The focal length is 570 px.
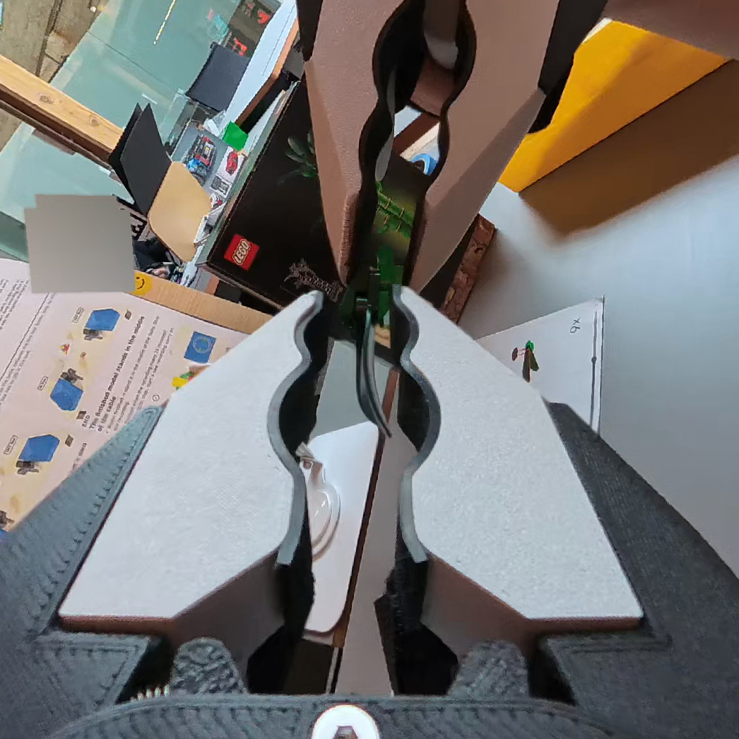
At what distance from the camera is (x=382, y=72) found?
15.9 centimetres

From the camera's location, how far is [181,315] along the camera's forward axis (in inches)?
22.84

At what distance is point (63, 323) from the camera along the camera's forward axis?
21.26 inches

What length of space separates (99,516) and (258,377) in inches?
1.39

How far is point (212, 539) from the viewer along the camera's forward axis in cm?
7.4

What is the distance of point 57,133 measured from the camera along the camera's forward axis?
2.96 metres

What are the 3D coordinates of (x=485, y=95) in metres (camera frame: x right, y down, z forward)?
(0.030, -0.074, 0.148)

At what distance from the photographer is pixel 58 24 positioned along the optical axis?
4543mm

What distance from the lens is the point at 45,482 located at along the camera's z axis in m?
0.49

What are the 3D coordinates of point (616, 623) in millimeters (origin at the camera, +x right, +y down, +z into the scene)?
(27, 28, 65)

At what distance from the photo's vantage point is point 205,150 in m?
2.27

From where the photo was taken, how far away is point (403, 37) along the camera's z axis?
163mm

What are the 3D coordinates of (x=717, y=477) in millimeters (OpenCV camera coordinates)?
(204, 62, 343)
